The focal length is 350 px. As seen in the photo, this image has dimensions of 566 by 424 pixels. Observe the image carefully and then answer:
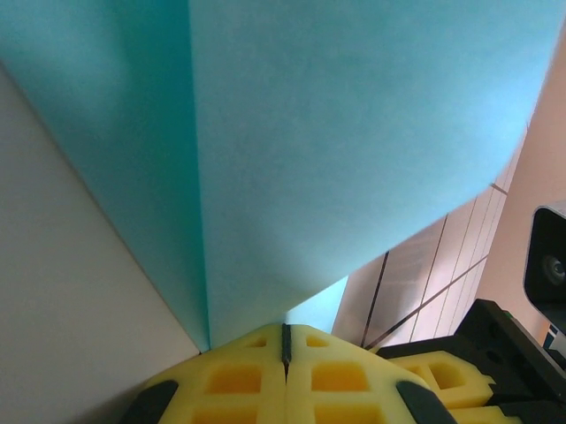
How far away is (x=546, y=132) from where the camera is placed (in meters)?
0.565

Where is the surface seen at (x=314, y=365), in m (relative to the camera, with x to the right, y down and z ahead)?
(0.007, 0.031, 0.071)

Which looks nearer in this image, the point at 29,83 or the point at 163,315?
the point at 29,83

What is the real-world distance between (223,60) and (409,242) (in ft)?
0.481

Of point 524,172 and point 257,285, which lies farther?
point 524,172

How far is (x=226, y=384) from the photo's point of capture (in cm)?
7.3

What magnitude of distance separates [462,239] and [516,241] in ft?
1.209

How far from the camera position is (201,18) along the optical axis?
0.055 meters

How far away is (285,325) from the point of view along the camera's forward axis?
0.292 feet

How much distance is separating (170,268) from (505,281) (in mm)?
681

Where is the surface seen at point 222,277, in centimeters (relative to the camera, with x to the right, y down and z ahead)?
(-1.3, 1.4, 7.6)

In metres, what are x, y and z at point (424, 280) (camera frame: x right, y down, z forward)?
(0.095, 0.044, 0.231)

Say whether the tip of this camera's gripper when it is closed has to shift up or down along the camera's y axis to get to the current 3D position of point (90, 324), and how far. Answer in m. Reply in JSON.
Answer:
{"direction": "up", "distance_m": 0.017}

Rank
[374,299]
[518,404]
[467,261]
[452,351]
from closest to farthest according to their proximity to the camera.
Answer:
[518,404]
[452,351]
[374,299]
[467,261]

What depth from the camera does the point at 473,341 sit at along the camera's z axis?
0.155 m

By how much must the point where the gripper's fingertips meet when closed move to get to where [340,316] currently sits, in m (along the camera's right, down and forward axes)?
(0.021, 0.005, 0.039)

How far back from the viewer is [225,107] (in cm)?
6.4

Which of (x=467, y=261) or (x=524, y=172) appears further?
(x=524, y=172)

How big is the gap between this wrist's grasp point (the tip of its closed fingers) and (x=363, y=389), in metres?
0.031

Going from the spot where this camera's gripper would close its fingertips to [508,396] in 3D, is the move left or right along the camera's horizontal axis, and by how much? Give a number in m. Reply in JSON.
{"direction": "right", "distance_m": 0.076}

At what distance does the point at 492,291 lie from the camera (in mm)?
610

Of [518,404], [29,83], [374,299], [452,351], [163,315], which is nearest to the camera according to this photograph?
[29,83]

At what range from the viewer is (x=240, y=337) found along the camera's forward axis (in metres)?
0.082

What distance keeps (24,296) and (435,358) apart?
5.24 inches

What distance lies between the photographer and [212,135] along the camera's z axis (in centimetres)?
6.4

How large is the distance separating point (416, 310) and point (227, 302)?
7.61 inches

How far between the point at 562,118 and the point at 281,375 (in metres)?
0.690
